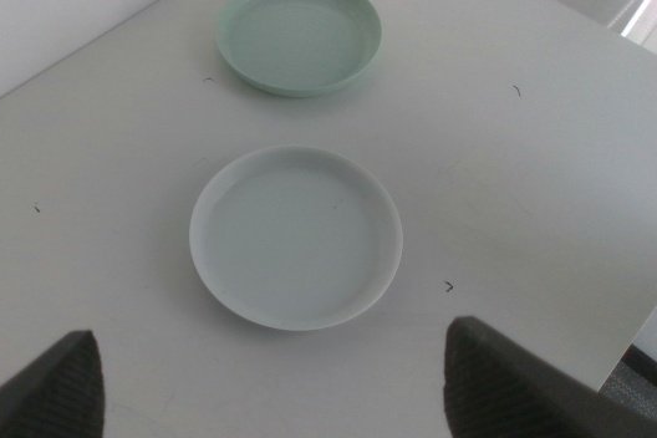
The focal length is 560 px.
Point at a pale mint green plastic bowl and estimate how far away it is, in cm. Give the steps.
Position in the image: (299, 45)
Edges: (219, 48), (377, 48)
Span in the image = 377 - 219 = 158 px
Actual span: about 18.5 cm
Distance = focal length * actual span / span in the image = 560 * 18.5 / 158 = 65.6 cm
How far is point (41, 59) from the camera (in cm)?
61.2
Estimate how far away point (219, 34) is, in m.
0.674
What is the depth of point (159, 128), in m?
0.622
